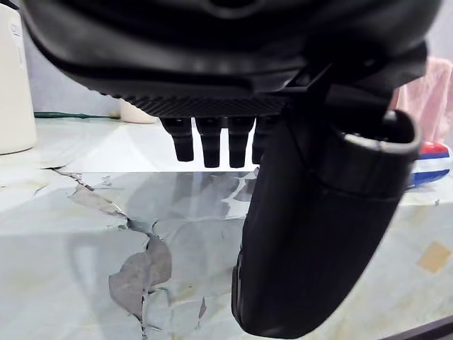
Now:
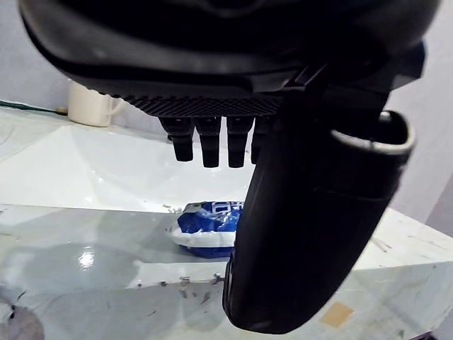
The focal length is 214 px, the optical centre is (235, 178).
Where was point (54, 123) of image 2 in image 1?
[112, 125]
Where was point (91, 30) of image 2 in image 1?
on the gripper
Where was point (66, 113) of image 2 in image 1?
[118, 117]
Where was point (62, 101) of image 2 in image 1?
[114, 109]
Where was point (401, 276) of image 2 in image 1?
out of view
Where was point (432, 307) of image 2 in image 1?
out of view
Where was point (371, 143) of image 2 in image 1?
on the gripper
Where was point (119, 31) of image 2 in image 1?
on the gripper
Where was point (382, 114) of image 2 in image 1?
on the gripper
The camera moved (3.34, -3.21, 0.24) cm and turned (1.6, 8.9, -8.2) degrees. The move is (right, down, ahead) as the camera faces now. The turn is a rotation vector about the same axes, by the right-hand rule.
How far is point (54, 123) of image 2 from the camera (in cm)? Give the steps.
In image 1: (112, 125)
Lens distortion: small
Corrected for the turn = (112, 125) rotated by (-1.6, -8.9, 8.2) degrees = (74, 105)
Disparity in x = 74 − 54 = 20 px
Pixels from centre = 74 − 235 = -161 px
Depth = (focal length × move right − pixels from centre × move ahead) / disparity = (214 × 3.34 − (-161) × 0.24) / 20 = (714.76 − (-38.64)) / 20 = 753.4 / 20 = 37.7 cm
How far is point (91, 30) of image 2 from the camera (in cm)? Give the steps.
In image 1: it moves with the camera, so can't triangulate
Depth ≈ 4.1 cm
